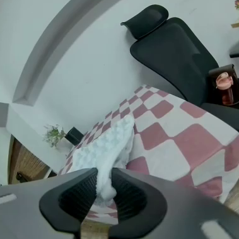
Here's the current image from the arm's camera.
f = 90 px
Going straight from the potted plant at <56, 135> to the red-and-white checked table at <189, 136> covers 76.2 cm.
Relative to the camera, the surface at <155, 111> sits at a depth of 31.9 cm.
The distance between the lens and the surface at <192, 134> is 17.1 cm.
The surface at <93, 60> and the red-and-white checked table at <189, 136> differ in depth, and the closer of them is the red-and-white checked table at <189, 136>.
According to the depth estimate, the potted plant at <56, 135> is 61.4 cm from the camera.
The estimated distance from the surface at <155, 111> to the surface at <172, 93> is 53.5 cm.
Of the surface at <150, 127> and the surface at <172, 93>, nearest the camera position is the surface at <150, 127>.
